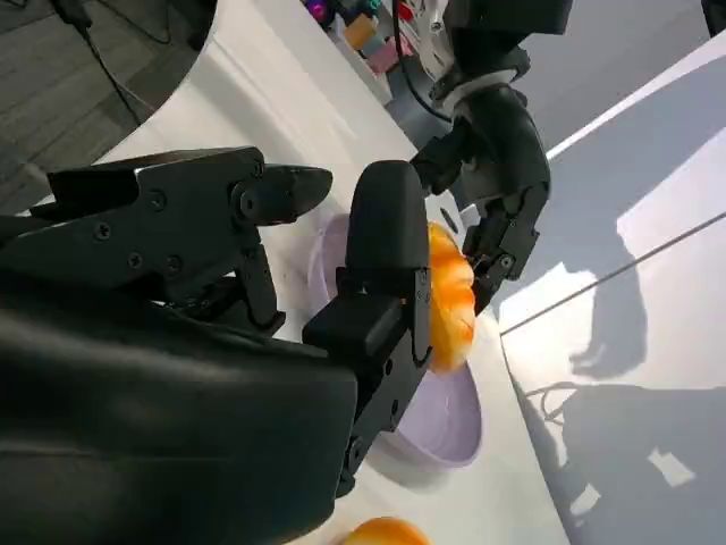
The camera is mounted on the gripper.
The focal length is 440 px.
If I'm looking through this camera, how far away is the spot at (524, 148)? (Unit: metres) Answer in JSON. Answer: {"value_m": 0.280}
